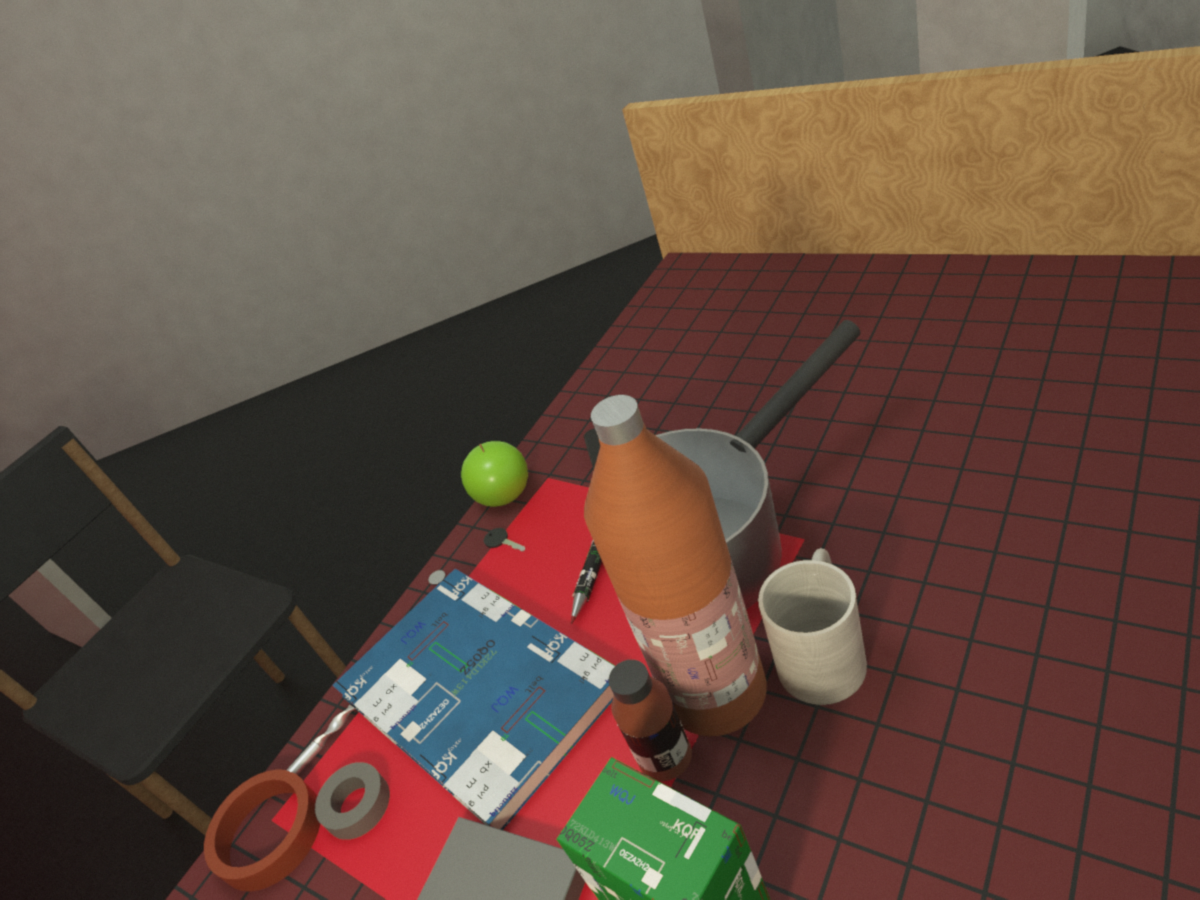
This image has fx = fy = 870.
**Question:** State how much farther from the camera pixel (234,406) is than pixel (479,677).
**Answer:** 260.1 cm

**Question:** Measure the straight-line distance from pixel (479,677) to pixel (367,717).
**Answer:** 12.2 cm

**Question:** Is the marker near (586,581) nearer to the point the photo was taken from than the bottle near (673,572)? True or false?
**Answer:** false

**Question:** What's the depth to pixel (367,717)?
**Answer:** 82.2 cm

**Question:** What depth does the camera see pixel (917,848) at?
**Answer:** 59.9 cm

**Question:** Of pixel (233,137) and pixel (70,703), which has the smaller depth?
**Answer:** pixel (70,703)

